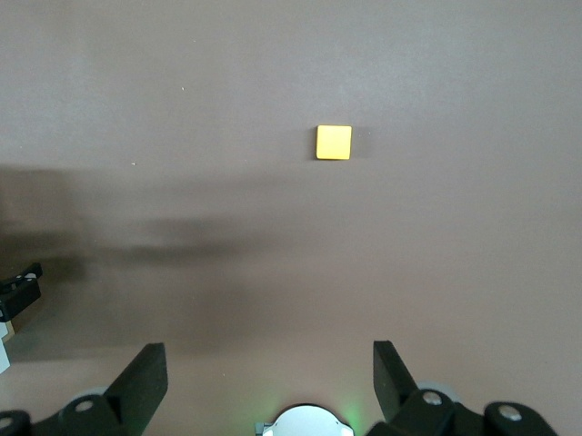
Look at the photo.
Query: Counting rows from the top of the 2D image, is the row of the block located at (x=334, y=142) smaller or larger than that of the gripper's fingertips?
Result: Smaller.
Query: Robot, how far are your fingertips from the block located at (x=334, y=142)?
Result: About 0.424 m.
